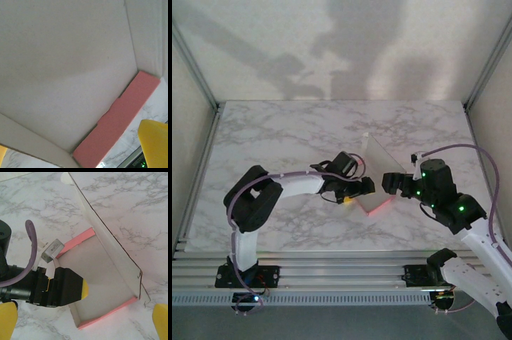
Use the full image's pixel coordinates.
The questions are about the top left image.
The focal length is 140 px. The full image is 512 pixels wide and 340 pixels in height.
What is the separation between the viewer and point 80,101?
0.125 metres

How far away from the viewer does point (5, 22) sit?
6.4cm

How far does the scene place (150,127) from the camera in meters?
0.083

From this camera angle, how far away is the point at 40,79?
0.089 meters

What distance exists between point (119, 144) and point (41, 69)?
0.663ft

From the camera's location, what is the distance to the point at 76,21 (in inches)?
3.58

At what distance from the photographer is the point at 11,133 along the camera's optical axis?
79 mm

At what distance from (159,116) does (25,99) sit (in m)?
0.335

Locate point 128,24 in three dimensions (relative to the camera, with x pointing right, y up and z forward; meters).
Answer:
(0.041, 0.055, 0.130)

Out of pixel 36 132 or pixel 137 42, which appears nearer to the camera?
pixel 36 132

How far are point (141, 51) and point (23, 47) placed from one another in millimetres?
125

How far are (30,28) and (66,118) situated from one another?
0.079m

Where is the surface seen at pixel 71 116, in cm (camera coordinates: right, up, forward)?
(-1.2, -2.9, 12.4)

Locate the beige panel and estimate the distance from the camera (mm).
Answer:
(52,63), 91 mm

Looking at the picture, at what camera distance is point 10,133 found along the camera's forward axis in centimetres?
7.9

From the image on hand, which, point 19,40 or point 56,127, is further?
point 56,127

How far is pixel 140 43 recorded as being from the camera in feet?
0.478
